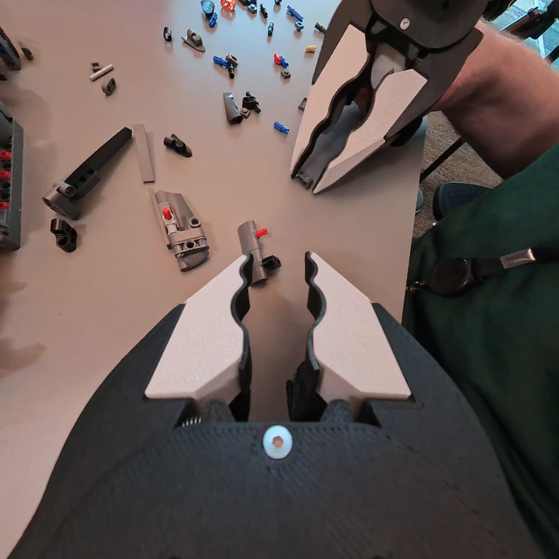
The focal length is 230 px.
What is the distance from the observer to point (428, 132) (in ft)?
4.786

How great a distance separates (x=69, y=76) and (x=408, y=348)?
1.036ft

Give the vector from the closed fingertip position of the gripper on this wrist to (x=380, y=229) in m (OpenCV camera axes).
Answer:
(0.093, -0.031, 0.064)

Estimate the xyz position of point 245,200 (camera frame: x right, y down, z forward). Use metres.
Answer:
(-0.028, -0.066, 0.196)

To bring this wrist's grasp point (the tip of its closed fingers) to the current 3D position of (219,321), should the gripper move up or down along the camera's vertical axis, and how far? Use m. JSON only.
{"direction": "down", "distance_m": 0.031}

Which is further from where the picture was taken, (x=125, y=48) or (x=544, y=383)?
(x=125, y=48)

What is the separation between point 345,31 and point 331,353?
0.719 ft

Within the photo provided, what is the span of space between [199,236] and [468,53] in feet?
0.685

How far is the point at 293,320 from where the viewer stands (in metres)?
0.174

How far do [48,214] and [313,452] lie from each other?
0.216m

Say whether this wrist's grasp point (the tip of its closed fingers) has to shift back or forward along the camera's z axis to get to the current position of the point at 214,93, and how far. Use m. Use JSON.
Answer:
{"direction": "forward", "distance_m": 0.073}

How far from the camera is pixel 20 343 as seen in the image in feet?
0.448

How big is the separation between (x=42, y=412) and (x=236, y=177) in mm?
199

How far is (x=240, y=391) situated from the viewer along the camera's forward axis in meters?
0.075

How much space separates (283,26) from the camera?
27.7 cm

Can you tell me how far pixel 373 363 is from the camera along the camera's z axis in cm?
7.0

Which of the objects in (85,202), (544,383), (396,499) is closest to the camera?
(396,499)

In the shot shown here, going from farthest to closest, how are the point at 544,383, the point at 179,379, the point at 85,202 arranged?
the point at 85,202, the point at 544,383, the point at 179,379

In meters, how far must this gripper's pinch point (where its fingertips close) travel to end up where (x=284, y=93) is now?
0.201

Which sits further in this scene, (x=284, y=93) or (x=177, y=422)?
(x=284, y=93)

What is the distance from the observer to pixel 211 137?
20.8cm

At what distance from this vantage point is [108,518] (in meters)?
0.040

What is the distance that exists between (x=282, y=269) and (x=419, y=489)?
0.495 ft

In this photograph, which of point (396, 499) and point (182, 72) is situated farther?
point (182, 72)

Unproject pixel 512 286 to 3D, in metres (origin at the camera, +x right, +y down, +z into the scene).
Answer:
(0.150, 0.004, 0.151)

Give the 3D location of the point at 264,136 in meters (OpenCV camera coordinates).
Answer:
(-0.014, -0.135, 0.221)

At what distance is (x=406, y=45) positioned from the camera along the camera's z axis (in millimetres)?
159
